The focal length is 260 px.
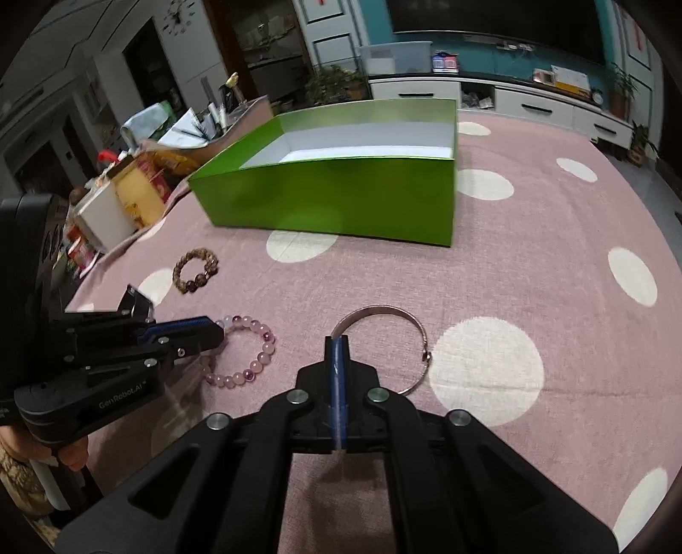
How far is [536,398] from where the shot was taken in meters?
0.103

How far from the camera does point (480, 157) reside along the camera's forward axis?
27.9cm

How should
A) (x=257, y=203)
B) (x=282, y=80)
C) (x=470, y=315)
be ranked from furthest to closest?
(x=282, y=80) → (x=257, y=203) → (x=470, y=315)

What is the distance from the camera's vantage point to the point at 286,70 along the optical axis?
8.891ft

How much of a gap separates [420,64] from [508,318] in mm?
1813

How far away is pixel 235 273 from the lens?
23.2 centimetres

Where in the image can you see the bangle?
(384, 345)

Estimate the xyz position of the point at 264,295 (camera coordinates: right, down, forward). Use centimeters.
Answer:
(-5.8, 1.5, 20.4)

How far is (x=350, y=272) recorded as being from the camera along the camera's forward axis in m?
0.199

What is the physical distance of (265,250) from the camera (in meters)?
0.243

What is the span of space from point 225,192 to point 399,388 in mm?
236

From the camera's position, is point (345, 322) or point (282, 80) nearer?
point (345, 322)

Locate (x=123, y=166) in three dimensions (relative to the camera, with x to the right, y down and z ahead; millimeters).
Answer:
(-362, -187, 304)

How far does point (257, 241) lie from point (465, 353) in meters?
0.212

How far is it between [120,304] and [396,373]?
28.8cm

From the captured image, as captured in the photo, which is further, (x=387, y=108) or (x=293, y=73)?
(x=293, y=73)

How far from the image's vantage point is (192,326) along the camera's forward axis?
0.154m

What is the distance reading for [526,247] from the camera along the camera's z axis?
0.172 metres
